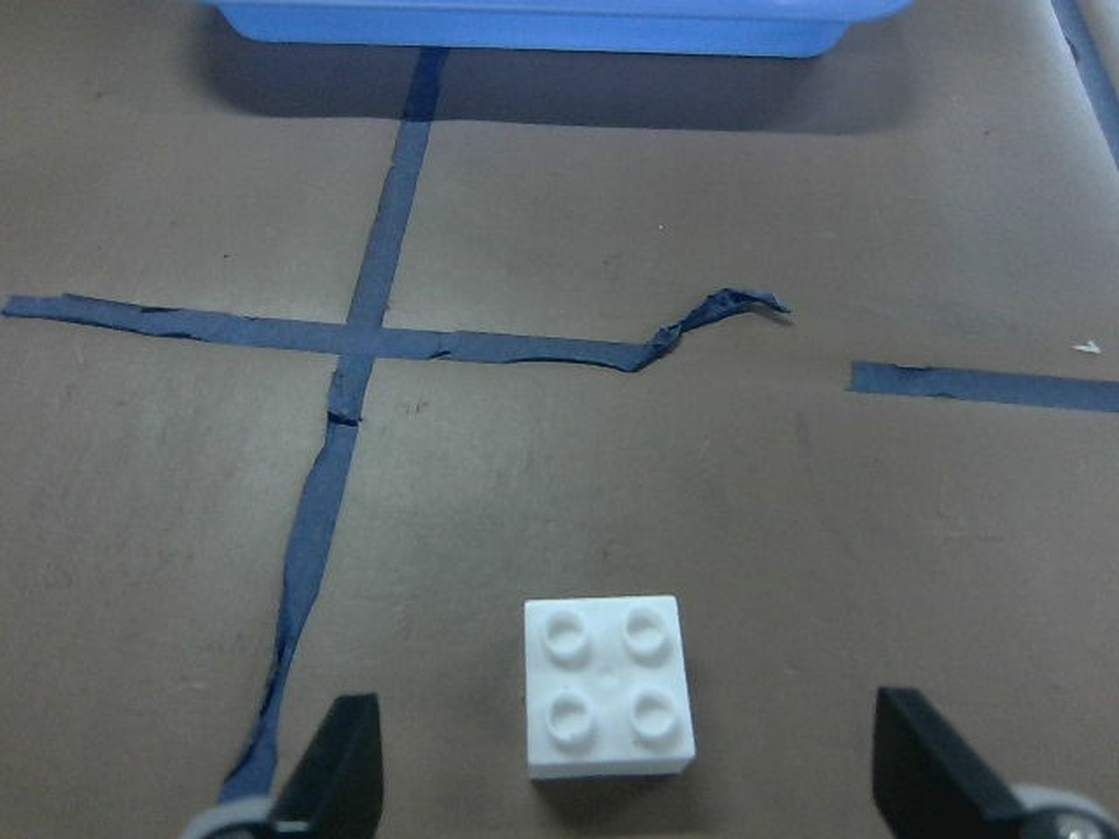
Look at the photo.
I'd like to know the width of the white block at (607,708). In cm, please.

Around 3.1 cm, I'd say.

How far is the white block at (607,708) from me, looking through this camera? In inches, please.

Looks like 6.1 in.

